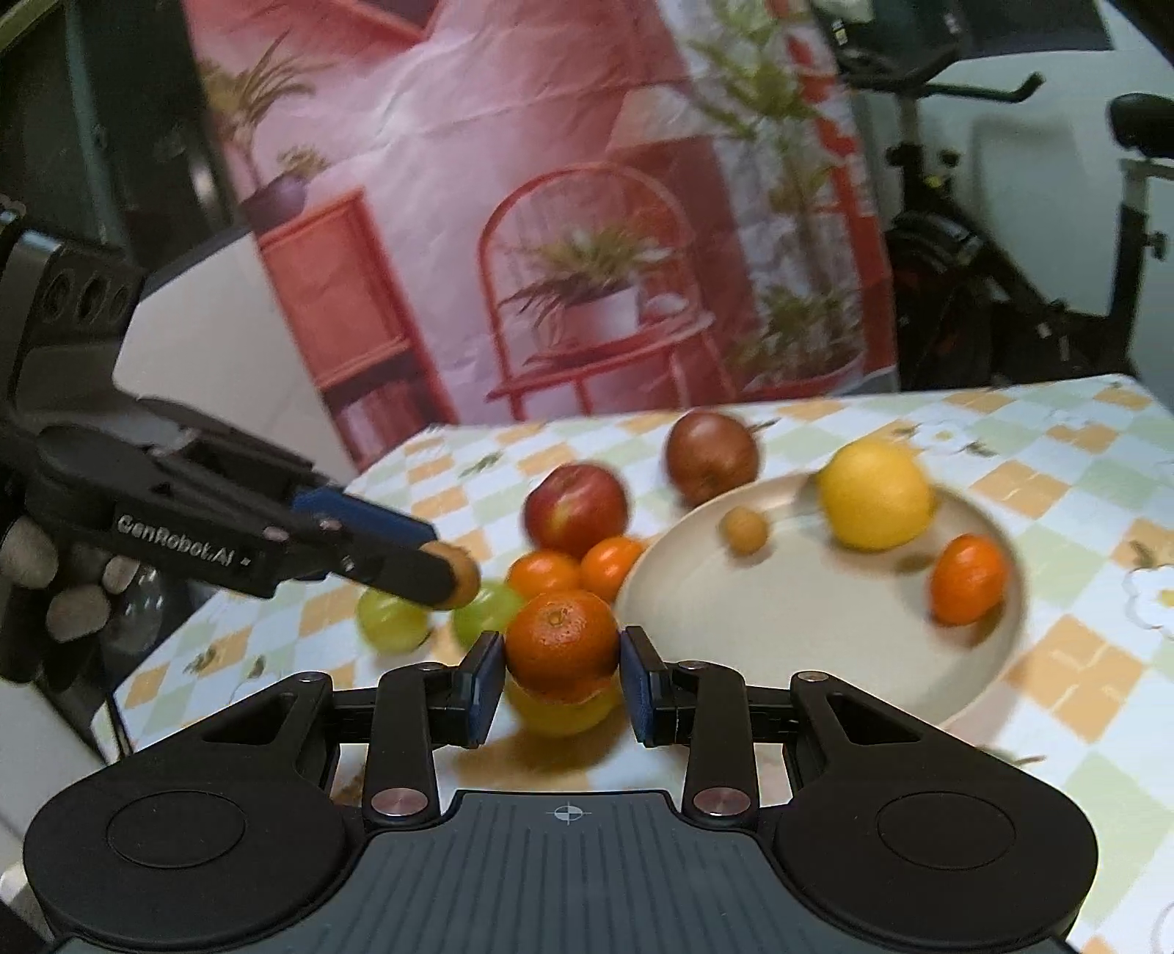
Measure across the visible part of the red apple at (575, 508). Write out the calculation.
Real size: about 6.3 cm
Edge pixels: (529, 536), (621, 482)
Size in the image = sqrt((621 - 529)^2 + (536 - 482)^2) = 107 px
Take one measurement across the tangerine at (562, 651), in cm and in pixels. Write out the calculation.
Real size: about 3.1 cm
Edge pixels: (562, 592), (562, 701)
Size in the image = 701 - 592 = 109 px
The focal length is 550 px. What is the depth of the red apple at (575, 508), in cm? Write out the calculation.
Distance = focal length * real size / size in the image = 550 * 6.3 / 107 = 32.4 cm
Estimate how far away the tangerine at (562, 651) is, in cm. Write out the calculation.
Distance = focal length * real size / size in the image = 550 * 3.1 / 109 = 15.6 cm
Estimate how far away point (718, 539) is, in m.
0.30
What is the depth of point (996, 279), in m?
0.81
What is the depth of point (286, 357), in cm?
109.5
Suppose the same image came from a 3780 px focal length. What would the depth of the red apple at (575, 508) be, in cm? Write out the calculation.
Distance = focal length * real size / size in the image = 3780 * 6.3 / 107 = 222.6 cm
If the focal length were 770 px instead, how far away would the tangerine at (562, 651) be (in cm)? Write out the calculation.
Distance = focal length * real size / size in the image = 770 * 3.1 / 109 = 21.9 cm
